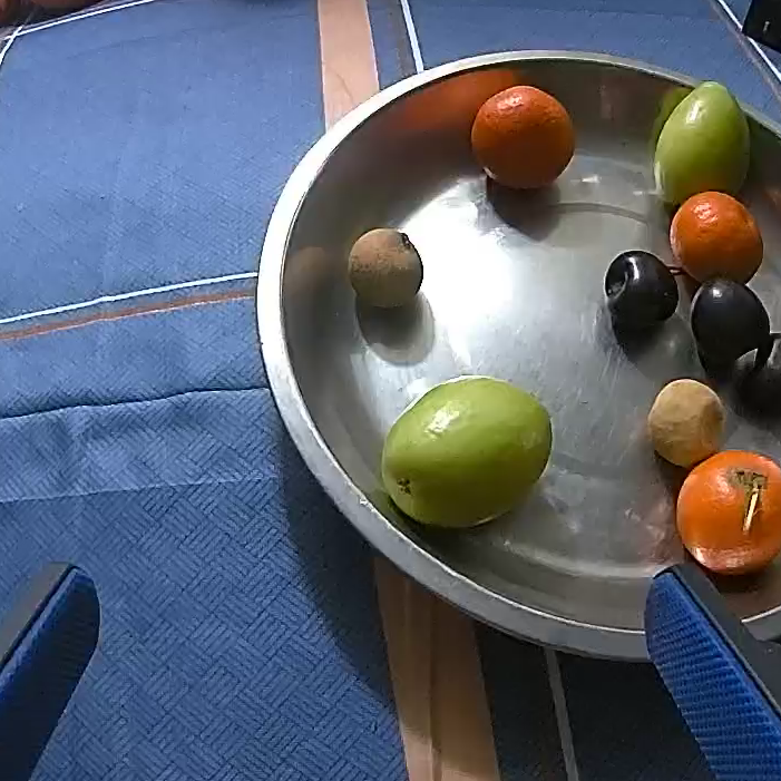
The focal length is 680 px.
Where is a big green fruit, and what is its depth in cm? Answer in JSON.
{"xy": [459, 459], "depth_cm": 16.7}
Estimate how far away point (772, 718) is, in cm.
6.5
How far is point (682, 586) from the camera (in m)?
0.10
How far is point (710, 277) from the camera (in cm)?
21.8
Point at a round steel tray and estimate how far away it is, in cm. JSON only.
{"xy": [509, 303], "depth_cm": 23.6}
